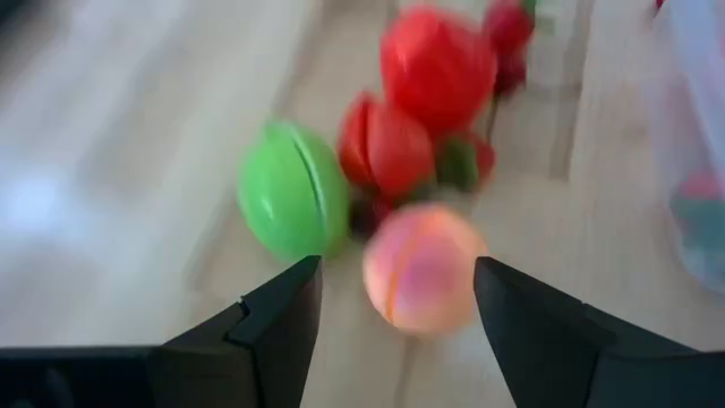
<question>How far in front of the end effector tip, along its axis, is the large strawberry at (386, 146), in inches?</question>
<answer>Still 2.8 in.</answer>
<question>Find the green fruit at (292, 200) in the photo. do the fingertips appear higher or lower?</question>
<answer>The fingertips are lower in the photo.</answer>
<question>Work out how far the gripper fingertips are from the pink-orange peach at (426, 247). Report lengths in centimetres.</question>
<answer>It's 3.6 cm.</answer>
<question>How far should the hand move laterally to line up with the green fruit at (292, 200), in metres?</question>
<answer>It's 0.041 m to the left.</answer>
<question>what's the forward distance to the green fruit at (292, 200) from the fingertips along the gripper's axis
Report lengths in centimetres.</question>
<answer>About 5.2 cm.</answer>
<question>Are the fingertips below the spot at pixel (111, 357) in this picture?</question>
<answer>No.</answer>
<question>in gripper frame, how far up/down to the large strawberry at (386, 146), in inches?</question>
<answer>It's 1.0 in up.</answer>
